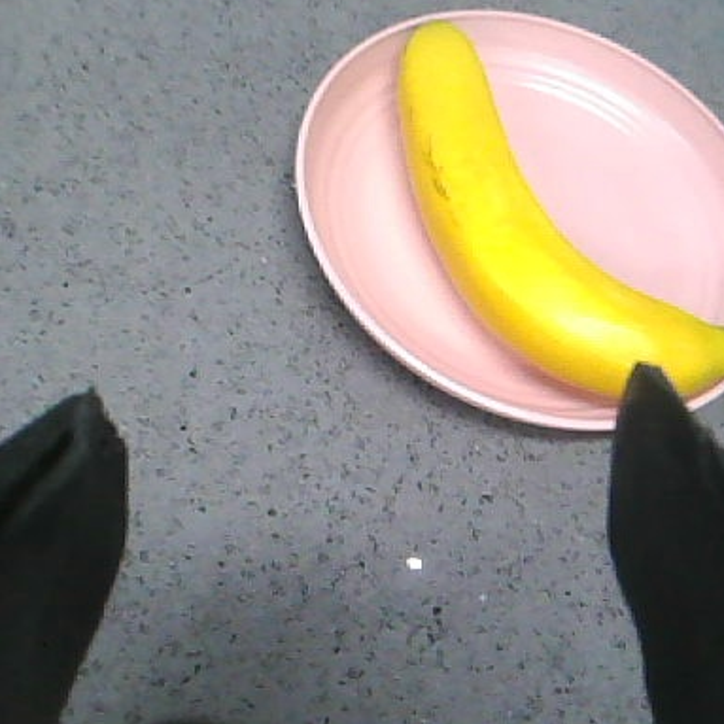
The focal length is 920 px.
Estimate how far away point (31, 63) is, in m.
0.37
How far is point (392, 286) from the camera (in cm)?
34.2
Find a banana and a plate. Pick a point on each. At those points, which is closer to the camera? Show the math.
Banana: at (566, 312), depth ≈ 30.9 cm
Plate: at (637, 171), depth ≈ 40.1 cm
Depths: 30.9 < 40.1
Closer: banana
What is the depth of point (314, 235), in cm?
32.0
